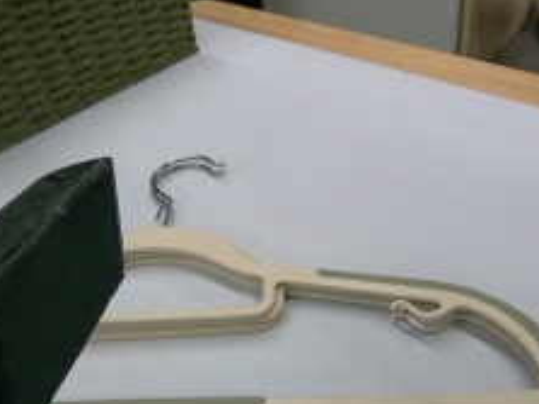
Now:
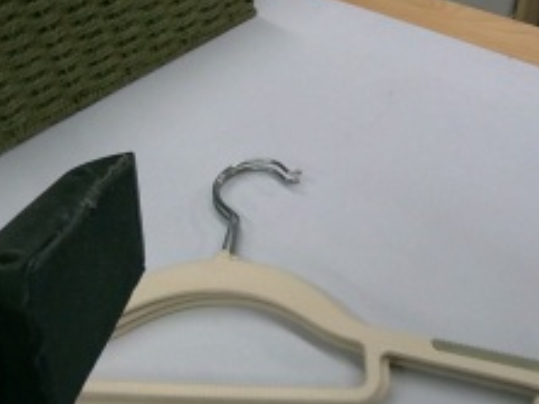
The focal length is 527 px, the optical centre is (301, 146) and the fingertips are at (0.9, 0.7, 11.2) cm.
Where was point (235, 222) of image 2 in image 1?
[167, 203]
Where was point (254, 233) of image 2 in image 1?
[185, 211]
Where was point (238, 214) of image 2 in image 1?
[171, 198]
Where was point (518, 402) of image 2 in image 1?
[386, 313]
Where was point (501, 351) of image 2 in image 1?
[371, 273]
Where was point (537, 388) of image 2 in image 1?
[394, 296]
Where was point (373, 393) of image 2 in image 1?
[267, 308]
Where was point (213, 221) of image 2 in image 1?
[150, 203]
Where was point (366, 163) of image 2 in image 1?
[282, 156]
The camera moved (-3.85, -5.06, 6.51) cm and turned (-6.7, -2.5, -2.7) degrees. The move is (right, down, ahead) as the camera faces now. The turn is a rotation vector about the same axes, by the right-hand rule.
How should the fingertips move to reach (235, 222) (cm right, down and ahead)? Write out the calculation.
Match in image 1: (167, 203)
Lens distortion: small
With the camera's turn undone = (167, 203) rotated by (6.7, 2.5, 2.7) degrees = (191, 135)
Disparity in y = 135 - 222 = -87 px
Pixels from centre = 135 - 146 = -11 px
Depth = (focal length × move down - pixels from centre × move ahead) / disparity = (527 × (-5.06) - (-11) × 6.51) / (-87) = (-2666.62 - (-71.61)) / (-87) = -2595.01 / (-87) = 29.8 cm
Right of the camera = (x - centre x) × depth / focal length = (235 - 301) × 29.8 / 527 = -3.7 cm
Down from the camera = (y - centre y) × depth / focal length = (222 - 146) × 29.8 / 527 = 4.3 cm
From the fingertips = (right, down, depth) - fingertips = (-3.7, 4.3, 29.8) - (0.9, 0.7, 11.2) = (-4.6, 3.6, 18.6) cm
Between the fingers? no
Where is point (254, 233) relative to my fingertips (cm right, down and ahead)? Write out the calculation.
Match in image 1: (185, 211)
Lens distortion: small
With the camera's turn undone = (185, 211) rotated by (6.7, 2.5, 2.7) degrees = (208, 144)
Disparity in y = 144 - 233 = -89 px
Pixels from centre = 144 - 146 = -2 px
Depth = (focal length × move down - pixels from centre × move ahead) / disparity = (527 × (-5.06) - (-2) × 6.51) / (-89) = (-2666.62 - (-13.02)) / (-89) = -2653.6 / (-89) = 29.8 cm
Right of the camera = (x - centre x) × depth / focal length = (254 - 301) × 29.8 / 527 = -2.7 cm
Down from the camera = (y - centre y) × depth / focal length = (233 - 146) × 29.8 / 527 = 4.9 cm
From the fingertips = (right, down, depth) - fingertips = (-2.7, 4.9, 29.8) - (0.9, 0.7, 11.2) = (-3.6, 4.2, 18.6) cm
Between the fingers? no
